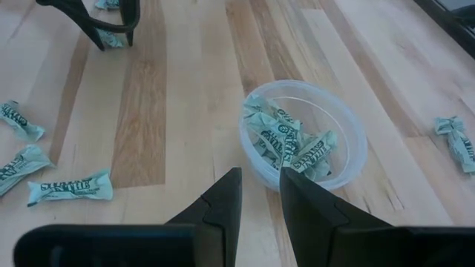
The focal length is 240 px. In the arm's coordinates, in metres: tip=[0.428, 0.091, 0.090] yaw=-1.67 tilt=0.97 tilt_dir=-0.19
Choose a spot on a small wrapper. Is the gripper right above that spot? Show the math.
Small wrapper: pixel (93, 188)
Spot straight below the gripper: (233, 231)
Offset right in the picture ~ -0.113 m
Offset up in the picture ~ 0.026 m
Picture right, in the arm's axes = (cos(yaw), sin(yaw)) = (cos(-1.67), sin(-1.67)) = (-0.099, -0.995)
Picture up, in the arm's axes = (-sin(yaw), cos(yaw)) = (0.995, -0.099)
Move = offset right * picture right + offset up * picture up = -0.113 * (-0.099, -0.995) + 0.026 * (0.995, -0.099) = (0.037, 0.110) m
New position = tip + move = (0.428, 0.091) + (0.037, 0.110) = (0.465, 0.201) m
Distance to move = sqrt(0.037**2 + 0.110**2) = 0.116 m
Lined up (within 0.02 m)? 0.116 >= 0.02, so no
